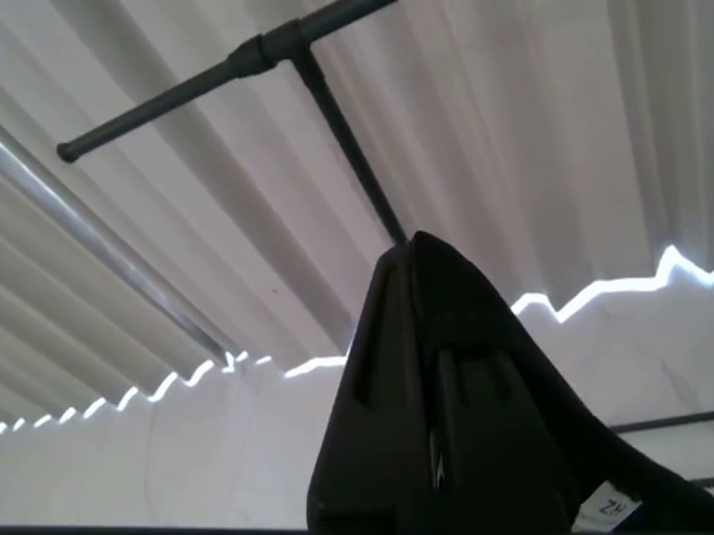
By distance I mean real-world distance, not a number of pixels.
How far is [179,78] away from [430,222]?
704mm

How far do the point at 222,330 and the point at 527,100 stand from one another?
125.1 cm

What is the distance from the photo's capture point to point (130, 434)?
1.92 meters

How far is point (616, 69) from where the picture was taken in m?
0.98

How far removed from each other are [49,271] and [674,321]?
1.88 metres

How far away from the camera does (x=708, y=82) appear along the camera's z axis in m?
0.98

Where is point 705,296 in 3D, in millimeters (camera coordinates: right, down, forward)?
(925, 77, 1238)

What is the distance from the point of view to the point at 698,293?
4.099 feet

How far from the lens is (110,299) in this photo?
168.8 centimetres

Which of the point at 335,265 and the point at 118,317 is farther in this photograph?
the point at 118,317

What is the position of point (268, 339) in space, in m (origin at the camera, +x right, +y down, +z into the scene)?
(-0.311, 0.258, 1.725)

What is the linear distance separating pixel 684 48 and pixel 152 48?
1.11m

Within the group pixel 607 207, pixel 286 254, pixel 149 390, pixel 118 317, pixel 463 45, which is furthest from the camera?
pixel 149 390

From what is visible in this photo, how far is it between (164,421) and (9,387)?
2.429 feet

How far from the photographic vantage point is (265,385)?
5.788 feet

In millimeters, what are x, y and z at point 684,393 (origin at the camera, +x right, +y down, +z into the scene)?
(784, 301, 1116)

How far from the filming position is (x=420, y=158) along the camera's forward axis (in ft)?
3.89

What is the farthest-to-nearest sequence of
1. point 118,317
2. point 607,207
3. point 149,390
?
point 149,390 → point 118,317 → point 607,207

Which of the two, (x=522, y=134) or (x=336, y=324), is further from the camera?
(x=336, y=324)

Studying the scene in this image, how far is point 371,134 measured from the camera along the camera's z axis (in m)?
1.15

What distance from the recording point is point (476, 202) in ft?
4.14

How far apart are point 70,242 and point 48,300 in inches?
11.81

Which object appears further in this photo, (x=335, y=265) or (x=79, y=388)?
(x=79, y=388)
